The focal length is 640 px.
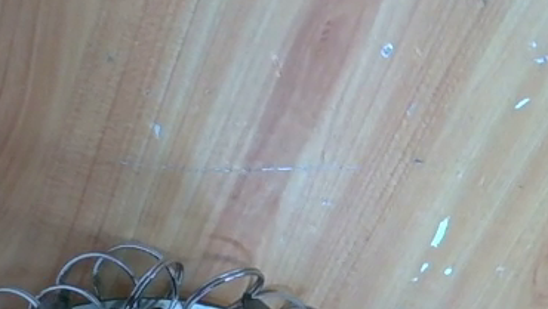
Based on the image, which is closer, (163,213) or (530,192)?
(163,213)

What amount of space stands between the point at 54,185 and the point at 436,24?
3.81 inches

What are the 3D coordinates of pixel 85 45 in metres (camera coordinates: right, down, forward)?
(-0.041, -0.024, 0.139)

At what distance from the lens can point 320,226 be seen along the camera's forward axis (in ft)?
0.561

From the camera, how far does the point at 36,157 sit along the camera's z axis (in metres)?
0.143

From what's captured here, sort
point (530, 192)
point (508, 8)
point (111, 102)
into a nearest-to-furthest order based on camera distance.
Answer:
point (111, 102) → point (508, 8) → point (530, 192)

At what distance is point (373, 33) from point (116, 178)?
0.225ft

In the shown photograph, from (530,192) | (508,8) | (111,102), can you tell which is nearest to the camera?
(111,102)

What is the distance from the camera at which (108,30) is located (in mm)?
139

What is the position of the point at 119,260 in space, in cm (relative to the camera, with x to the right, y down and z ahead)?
(-3.9, 2.7, 15.8)

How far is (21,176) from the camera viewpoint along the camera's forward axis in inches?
5.66

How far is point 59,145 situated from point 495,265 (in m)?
0.125

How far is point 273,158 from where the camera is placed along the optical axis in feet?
0.527

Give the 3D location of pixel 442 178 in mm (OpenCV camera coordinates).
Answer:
(42, 7, 176)

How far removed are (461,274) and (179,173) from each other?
88 millimetres

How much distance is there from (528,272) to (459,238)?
1.06 inches

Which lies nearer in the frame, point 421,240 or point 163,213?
point 163,213

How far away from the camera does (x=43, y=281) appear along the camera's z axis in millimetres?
154

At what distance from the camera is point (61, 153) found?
145mm

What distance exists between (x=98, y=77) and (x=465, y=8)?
0.281 feet

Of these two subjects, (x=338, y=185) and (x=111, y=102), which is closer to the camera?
(x=111, y=102)

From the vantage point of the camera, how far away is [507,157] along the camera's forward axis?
0.179 metres

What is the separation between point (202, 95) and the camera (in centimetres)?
15.0
